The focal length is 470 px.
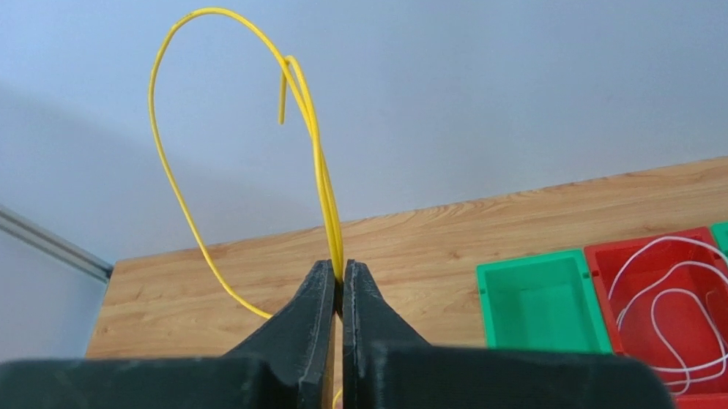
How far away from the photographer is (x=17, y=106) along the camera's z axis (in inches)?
23.13

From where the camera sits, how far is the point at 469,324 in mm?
625

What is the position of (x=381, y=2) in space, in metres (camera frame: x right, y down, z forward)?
(0.016, -0.192, 0.454)

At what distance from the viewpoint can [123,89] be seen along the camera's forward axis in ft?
1.828

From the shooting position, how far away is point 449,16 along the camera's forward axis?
1.522 feet

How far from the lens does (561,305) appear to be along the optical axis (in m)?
0.592

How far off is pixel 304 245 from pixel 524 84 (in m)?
0.433

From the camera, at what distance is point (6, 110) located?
596 millimetres

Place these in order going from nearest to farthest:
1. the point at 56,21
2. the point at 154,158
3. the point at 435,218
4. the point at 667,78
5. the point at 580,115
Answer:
the point at 56,21 → the point at 667,78 → the point at 580,115 → the point at 154,158 → the point at 435,218

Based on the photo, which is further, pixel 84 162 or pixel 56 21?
pixel 84 162

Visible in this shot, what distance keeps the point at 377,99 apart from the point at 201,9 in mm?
213

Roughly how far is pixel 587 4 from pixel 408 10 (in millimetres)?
165

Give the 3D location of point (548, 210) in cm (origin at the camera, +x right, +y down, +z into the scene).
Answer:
(25.5, 0.9, 66.9)

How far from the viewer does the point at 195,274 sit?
85.4 centimetres

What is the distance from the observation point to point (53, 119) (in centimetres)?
60.6

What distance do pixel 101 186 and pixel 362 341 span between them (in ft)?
2.552

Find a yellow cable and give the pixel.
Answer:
[217,10]

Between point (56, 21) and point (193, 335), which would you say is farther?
point (193, 335)
